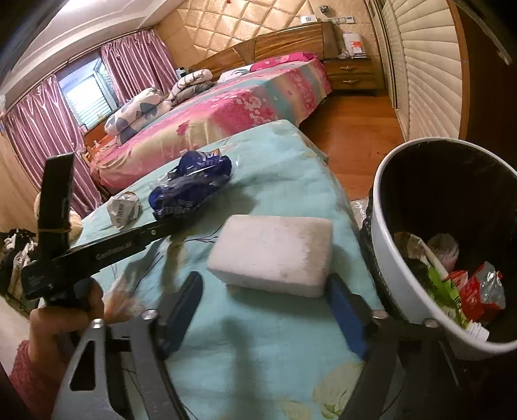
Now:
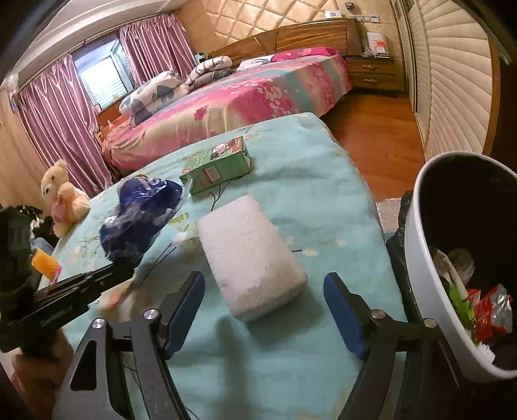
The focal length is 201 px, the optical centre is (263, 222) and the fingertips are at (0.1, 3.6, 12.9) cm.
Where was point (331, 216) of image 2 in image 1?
[300, 214]
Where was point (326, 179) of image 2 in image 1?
[296, 180]
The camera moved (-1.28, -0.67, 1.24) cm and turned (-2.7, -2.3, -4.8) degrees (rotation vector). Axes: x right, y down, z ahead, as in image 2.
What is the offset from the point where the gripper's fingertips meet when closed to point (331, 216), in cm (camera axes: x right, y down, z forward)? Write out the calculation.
In image 1: (300, 214)
Lens distortion: small
Without the rotation = (300, 214) rotated by (2.7, 2.3, 4.8) degrees = (309, 208)
Shift in x = 309 - 331 = -22 px
Pixels from centre = 309 - 263 = 46 px
Depth = (focal length * move right - pixels from centre * move ahead) / shift = (201 * (-1.28) - 46 * 1.24) / (-22) = (-257.28 - 57.04) / (-22) = -314.32 / (-22) = 14.3 cm
Right of the camera ~ 5.1 cm
Down from the camera ~ -0.5 cm
From the fingertips = (right, down, depth) - fingertips = (5.1, -0.5, 14.3) - (0.1, 3.6, 12.9) = (5.0, -4.1, 1.4) cm
Between the fingers? no
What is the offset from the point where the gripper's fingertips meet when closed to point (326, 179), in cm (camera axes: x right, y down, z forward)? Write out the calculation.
In image 1: (296, 180)
Lens distortion: too large to triangulate
Depth ~ 16.5 cm
Right of the camera ~ 5.5 cm
Down from the camera ~ -3.8 cm
From the fingertips = (right, down, depth) - fingertips = (5.5, -3.8, 16.5) - (0.1, 3.6, 12.9) = (5.4, -7.4, 3.6) cm
Between the fingers? no
